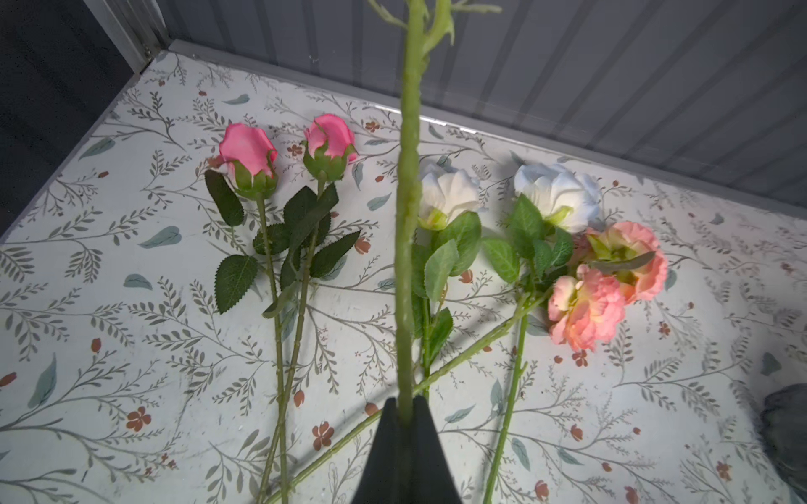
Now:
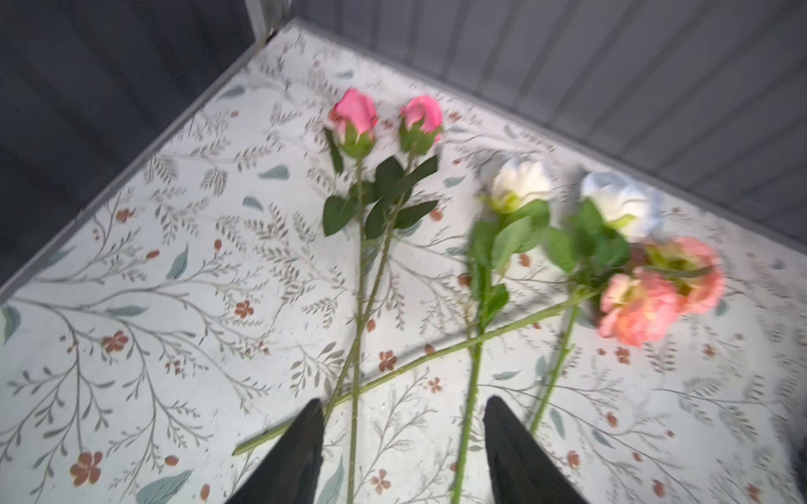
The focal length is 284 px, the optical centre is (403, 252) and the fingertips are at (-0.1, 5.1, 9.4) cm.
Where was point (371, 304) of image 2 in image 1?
[294, 373]
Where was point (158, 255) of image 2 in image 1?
[16, 378]
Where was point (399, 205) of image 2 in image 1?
[313, 246]
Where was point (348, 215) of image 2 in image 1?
[251, 274]
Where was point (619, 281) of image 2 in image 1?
[563, 286]
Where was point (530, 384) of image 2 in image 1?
[487, 418]
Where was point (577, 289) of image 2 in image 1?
[523, 298]
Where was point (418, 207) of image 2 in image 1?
[338, 244]
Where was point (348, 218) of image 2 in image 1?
[252, 277]
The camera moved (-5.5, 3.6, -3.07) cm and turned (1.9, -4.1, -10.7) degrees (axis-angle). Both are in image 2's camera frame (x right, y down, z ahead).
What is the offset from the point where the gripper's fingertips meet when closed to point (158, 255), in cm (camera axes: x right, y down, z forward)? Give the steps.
Match in image 1: (16, 378)
Lens distortion: small
Corrected for the turn = (16, 378) rotated by (-1.9, 4.1, 10.7) degrees = (50, 311)
Disparity in x = 50 - 158 = -108 px
Pixels from centre = 50 - 403 = -353 px
Depth = (focal length * move right - pixels from centre * move ahead) / disparity = (284 * (-5.5) - (-353) * (-3.07)) / (-108) = (-1562 - 1083.71) / (-108) = -2645.71 / (-108) = 24.5 cm
Right of the camera ≈ -21.3 cm
Down from the camera ≈ 0.2 cm
From the fingertips = (right, down, depth) - fingertips = (-21.3, 0.2, 24.5) - (-0.1, 5.1, 9.4) = (-21.2, -4.9, 15.1) cm
Is that point where the fingertips would close? no
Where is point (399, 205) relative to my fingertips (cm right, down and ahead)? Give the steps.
Match in image 1: (313, 246)
Lens distortion: small
Corrected for the turn = (313, 246) rotated by (-1.9, 4.1, 10.7) degrees = (337, 241)
Disparity in x = 337 - 399 = -62 px
Pixels from centre = 337 - 403 = -66 px
Depth = (focal length * move right - pixels from centre * move ahead) / disparity = (284 * (-5.5) - (-66) * (-3.07)) / (-62) = (-1562 - 202.62) / (-62) = -1764.62 / (-62) = 28.5 cm
Right of the camera ≈ -0.4 cm
Down from the camera ≈ -4.4 cm
From the fingertips = (right, down, depth) - fingertips = (-0.4, -4.4, 28.5) - (-0.1, 5.1, 9.4) = (-0.3, -9.5, 19.1) cm
Is that point where the fingertips would close? no
